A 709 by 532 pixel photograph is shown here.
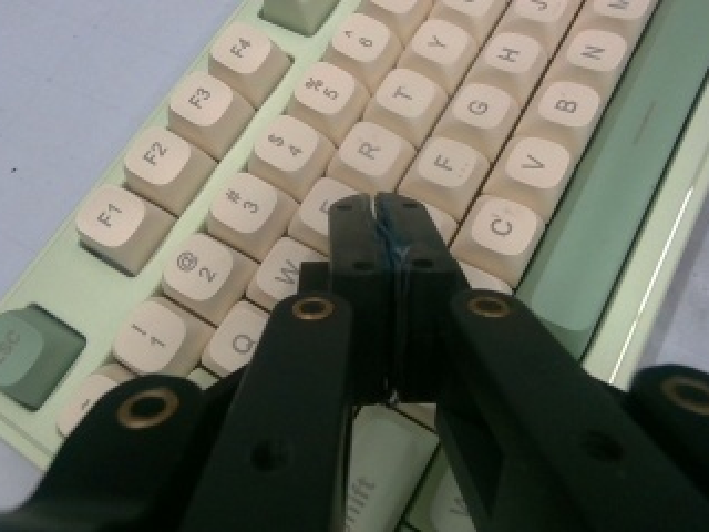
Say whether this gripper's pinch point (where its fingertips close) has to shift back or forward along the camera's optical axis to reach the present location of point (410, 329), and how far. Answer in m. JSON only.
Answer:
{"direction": "back", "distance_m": 0.024}

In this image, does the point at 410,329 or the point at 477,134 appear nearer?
the point at 410,329

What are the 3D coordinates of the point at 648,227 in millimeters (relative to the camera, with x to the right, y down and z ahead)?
(70, -9, 114)

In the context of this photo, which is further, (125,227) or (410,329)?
(125,227)

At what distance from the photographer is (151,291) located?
11.8 cm

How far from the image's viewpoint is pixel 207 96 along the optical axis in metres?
0.126

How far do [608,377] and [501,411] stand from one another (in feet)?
0.188

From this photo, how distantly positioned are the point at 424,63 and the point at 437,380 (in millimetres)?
86

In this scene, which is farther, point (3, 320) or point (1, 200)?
point (1, 200)

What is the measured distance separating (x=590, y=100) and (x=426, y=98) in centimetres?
4.0

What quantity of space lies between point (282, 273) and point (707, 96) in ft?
0.389

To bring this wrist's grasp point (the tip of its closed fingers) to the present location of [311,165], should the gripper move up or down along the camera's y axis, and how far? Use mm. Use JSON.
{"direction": "up", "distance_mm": 21}

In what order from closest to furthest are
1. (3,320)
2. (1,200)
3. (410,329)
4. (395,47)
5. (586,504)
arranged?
1. (586,504)
2. (410,329)
3. (3,320)
4. (395,47)
5. (1,200)

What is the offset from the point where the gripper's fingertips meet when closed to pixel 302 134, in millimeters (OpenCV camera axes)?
(-17, -29, 14)

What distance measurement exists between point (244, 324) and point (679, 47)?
13.0cm

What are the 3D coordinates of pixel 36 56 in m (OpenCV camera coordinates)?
(-0.133, -0.087, 0.197)

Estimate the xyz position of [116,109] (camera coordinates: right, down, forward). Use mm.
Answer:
(-90, -59, 181)

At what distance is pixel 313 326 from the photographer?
0.072 meters

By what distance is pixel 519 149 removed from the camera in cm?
11.7

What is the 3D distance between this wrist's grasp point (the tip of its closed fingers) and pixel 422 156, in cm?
2.9

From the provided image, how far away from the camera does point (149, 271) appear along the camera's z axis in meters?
0.120

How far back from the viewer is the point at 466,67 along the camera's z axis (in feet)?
0.434

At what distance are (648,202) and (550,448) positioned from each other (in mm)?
87

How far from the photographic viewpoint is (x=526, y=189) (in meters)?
0.113

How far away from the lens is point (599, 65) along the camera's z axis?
123 millimetres

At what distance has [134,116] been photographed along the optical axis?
0.178m

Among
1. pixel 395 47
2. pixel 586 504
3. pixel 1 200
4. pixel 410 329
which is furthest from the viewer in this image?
pixel 1 200
